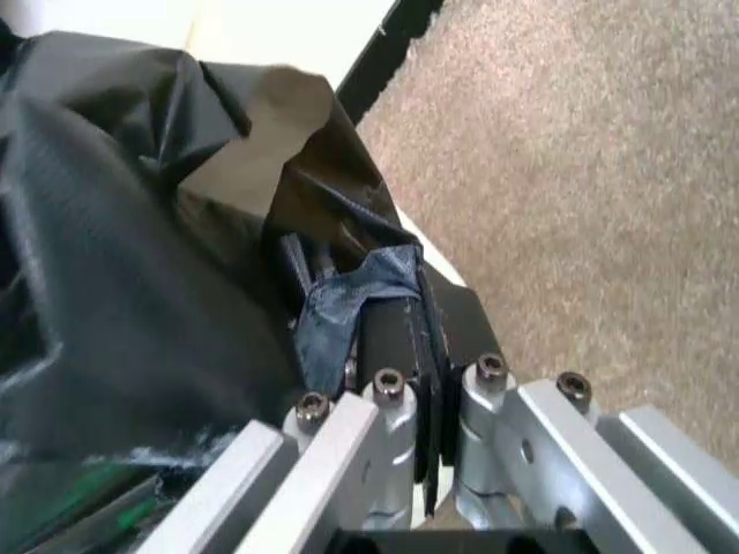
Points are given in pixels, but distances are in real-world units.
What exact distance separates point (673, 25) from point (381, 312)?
11.87 inches

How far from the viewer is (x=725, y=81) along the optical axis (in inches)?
9.19

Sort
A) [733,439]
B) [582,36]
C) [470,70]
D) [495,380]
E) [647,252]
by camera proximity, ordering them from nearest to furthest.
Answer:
[495,380]
[733,439]
[647,252]
[582,36]
[470,70]

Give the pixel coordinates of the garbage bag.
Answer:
(139, 266)

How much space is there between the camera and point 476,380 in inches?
3.46

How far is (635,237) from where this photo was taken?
24.8 centimetres

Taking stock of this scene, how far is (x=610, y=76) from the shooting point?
29.3 cm

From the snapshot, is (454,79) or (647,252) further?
(454,79)

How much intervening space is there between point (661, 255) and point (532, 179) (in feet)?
0.372

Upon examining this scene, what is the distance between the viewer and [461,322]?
0.343 feet

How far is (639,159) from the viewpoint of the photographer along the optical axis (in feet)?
0.855

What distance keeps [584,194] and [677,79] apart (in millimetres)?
79

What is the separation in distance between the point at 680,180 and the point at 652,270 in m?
0.049

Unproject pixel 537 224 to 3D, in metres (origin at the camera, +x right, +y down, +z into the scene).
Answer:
(0.143, -0.034, 0.309)

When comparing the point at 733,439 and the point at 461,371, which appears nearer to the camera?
the point at 461,371

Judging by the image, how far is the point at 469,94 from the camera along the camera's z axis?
0.407 meters

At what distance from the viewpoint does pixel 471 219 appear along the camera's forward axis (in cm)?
36.3

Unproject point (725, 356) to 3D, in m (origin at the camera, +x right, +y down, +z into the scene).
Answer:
(0.192, 0.031, 0.196)
